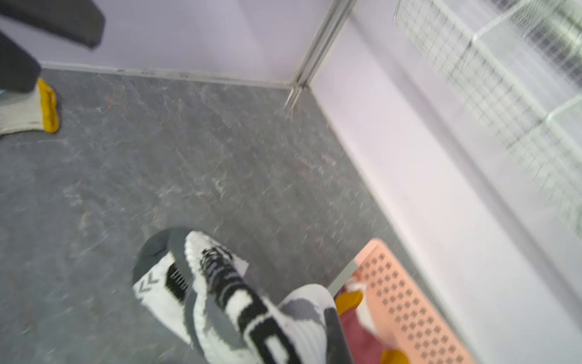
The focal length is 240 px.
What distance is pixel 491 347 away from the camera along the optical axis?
410 mm

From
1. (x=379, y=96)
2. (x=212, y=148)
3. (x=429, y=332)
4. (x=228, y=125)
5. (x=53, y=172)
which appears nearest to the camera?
(x=53, y=172)

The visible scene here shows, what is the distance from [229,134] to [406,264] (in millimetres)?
406

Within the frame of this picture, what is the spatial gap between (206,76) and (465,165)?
0.51 metres

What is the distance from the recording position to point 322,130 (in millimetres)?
575

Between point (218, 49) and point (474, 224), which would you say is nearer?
point (474, 224)

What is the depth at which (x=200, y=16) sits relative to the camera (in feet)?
1.38

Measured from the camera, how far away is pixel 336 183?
1.628 ft

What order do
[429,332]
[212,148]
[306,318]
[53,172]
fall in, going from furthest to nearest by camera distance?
[212,148] → [429,332] → [53,172] → [306,318]

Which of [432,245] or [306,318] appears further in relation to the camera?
[432,245]

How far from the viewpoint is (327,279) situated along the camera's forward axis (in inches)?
14.64

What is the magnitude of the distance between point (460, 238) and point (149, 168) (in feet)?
1.73

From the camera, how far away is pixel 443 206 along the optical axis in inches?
17.68

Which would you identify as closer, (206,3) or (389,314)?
(389,314)

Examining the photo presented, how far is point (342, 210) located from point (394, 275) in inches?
6.16

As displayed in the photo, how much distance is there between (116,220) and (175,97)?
0.22 meters

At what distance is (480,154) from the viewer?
395 mm

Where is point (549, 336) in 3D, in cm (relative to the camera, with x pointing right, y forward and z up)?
(41.3, 34.8, -23.1)

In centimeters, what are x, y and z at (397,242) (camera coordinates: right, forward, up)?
(22.2, 48.6, -11.8)

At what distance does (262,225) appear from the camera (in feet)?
1.22

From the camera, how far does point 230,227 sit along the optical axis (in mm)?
348

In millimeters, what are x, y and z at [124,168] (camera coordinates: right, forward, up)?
(-207, 328, 15)

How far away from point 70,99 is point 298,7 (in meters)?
0.40
